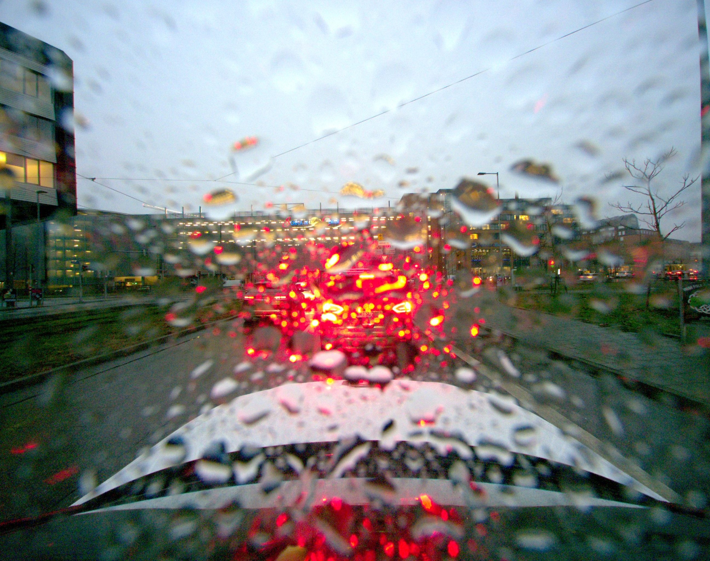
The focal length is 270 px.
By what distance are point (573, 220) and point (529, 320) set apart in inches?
368

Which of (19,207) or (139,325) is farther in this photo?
(19,207)

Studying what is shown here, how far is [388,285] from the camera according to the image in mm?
4866

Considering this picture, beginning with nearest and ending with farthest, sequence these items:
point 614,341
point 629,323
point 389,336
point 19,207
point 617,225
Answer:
point 389,336, point 614,341, point 629,323, point 617,225, point 19,207

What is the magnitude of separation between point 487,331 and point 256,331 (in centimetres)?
776

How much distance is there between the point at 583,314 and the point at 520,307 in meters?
2.41

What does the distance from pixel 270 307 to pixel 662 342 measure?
1039cm

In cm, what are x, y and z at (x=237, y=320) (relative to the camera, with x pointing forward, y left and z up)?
(1028, 473, -161)

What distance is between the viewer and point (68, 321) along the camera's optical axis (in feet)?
35.5

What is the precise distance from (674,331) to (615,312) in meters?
2.64

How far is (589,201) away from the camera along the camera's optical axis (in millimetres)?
13765

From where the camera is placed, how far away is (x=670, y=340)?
5.38 metres

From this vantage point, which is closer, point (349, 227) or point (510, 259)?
point (510, 259)

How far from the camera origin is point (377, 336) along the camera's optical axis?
472 cm

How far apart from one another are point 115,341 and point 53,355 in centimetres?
110

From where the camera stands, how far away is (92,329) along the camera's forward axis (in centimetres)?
848

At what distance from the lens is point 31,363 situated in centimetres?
481

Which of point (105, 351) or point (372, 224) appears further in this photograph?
point (372, 224)

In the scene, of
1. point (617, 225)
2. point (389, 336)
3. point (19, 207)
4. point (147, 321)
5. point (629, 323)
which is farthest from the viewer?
point (19, 207)

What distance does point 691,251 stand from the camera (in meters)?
5.02

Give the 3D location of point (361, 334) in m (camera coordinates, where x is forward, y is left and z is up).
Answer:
(4.80, -0.03, -0.99)

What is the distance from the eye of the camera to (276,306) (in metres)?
9.98

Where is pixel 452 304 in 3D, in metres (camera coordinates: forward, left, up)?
(13.32, -4.64, -1.28)
